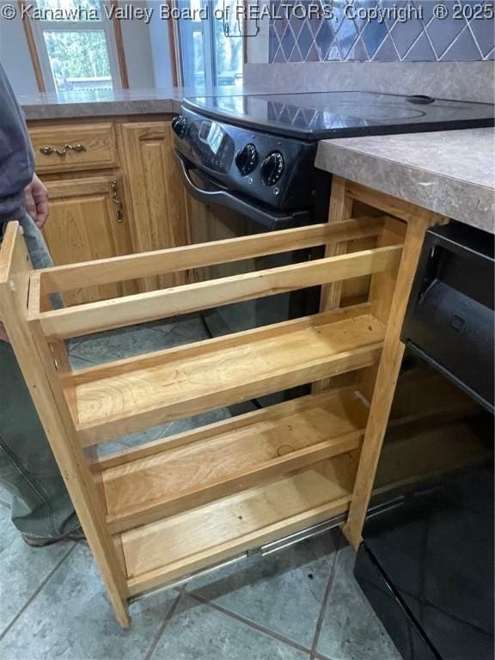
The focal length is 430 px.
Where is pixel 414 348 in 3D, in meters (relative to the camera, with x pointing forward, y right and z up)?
(0.57, 0.22, -0.02)

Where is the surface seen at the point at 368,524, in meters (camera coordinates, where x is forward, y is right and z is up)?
(0.83, 0.23, -0.38)

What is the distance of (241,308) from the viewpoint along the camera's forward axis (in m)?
1.05

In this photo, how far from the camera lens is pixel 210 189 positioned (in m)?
1.03

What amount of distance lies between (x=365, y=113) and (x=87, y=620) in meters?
1.15

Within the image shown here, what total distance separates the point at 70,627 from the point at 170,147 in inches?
53.5

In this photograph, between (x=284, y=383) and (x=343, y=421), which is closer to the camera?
(x=284, y=383)

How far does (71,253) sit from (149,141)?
0.49 m

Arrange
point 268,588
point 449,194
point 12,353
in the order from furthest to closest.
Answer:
point 268,588
point 12,353
point 449,194

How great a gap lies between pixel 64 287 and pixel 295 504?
0.64 metres

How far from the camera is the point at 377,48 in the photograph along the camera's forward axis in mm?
1190

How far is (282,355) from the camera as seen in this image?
682mm

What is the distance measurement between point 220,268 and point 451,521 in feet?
2.74

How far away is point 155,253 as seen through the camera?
1.92 ft

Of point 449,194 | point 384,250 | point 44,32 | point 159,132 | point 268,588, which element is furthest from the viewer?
point 44,32

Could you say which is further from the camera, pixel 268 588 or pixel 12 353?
pixel 268 588

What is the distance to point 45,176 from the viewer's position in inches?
54.4

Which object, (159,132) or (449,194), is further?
(159,132)

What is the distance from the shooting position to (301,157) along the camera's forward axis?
26.5 inches

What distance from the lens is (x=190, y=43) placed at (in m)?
3.30

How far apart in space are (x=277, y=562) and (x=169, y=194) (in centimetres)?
121

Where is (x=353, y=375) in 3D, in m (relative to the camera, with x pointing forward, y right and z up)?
(0.96, 0.24, -0.10)

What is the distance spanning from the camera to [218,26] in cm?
237
